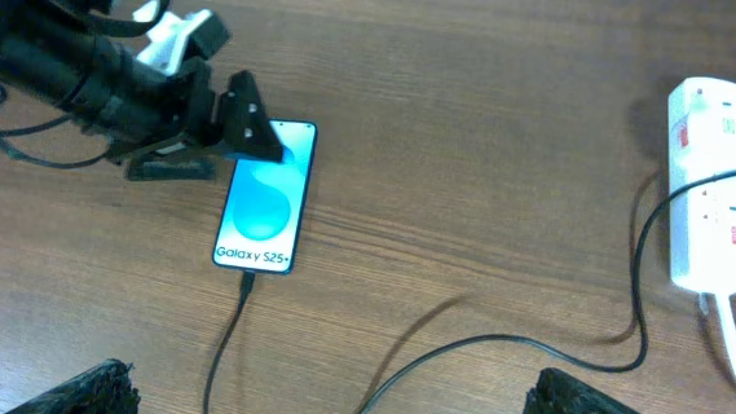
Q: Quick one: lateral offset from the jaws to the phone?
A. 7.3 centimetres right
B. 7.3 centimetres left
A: B
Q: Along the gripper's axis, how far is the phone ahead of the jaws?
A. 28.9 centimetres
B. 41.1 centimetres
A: A
